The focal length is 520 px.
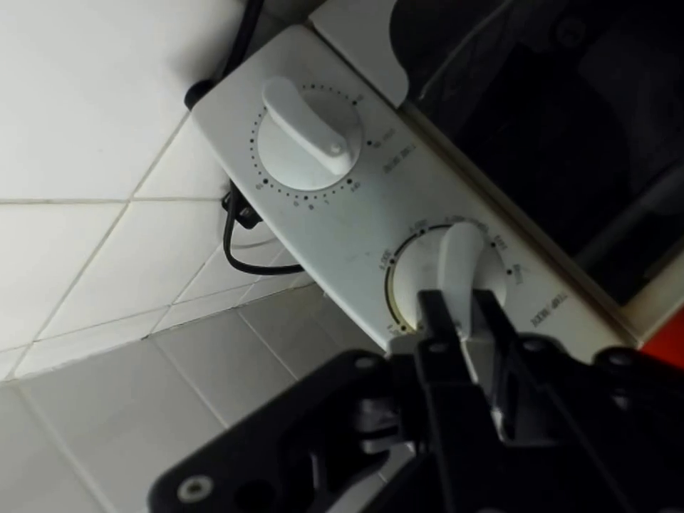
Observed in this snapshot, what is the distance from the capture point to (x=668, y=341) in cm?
24.2

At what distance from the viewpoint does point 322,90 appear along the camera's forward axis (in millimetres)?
195

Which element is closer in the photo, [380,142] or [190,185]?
[380,142]

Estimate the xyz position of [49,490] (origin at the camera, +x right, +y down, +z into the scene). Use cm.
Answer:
(-15.2, 12.2, 27.8)

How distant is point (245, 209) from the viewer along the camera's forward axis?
0.31 meters

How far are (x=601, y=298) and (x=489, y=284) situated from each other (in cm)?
4.3

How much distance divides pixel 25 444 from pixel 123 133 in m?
0.18

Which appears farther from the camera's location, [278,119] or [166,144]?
[166,144]

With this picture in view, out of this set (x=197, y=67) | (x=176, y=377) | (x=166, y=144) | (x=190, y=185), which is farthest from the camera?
(x=176, y=377)

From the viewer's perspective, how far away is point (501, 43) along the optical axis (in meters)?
0.22

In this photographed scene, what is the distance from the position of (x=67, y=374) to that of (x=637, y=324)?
12.51 inches

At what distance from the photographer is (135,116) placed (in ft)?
0.70

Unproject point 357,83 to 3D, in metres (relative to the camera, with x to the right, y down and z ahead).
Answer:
(0.006, -0.065, 0.196)

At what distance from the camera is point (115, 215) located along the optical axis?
0.26m

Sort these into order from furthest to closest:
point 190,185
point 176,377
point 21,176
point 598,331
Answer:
point 176,377 → point 190,185 → point 21,176 → point 598,331

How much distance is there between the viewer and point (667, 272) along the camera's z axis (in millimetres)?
180

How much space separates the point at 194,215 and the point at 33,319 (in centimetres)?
9.8

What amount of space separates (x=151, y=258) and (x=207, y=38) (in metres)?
0.15

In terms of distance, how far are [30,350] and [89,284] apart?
0.173 feet

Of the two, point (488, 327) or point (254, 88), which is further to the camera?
point (254, 88)

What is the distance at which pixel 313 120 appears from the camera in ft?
0.58

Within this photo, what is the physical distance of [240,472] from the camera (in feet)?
0.29

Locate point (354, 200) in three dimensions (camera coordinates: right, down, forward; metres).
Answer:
(0.005, -0.020, 0.187)
